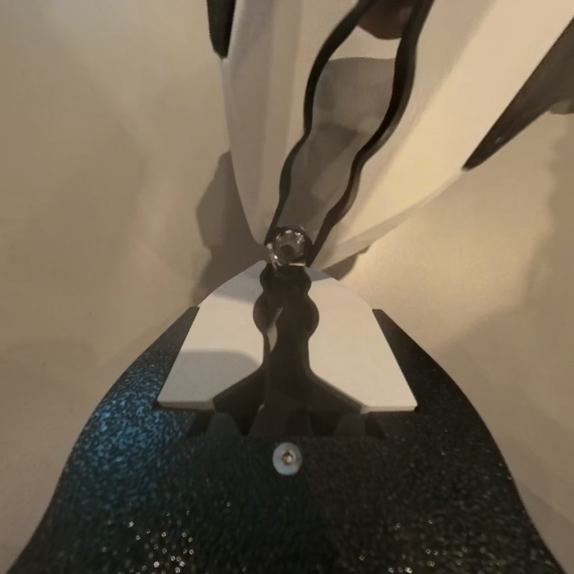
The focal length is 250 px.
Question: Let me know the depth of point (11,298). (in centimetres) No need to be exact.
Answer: 14

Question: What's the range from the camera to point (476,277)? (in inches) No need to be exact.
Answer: 6

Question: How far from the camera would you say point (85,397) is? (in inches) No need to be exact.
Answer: 5

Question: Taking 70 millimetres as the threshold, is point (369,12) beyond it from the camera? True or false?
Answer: true

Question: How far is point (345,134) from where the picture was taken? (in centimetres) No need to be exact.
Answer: 16

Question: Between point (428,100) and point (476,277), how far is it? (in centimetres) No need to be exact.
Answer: 13

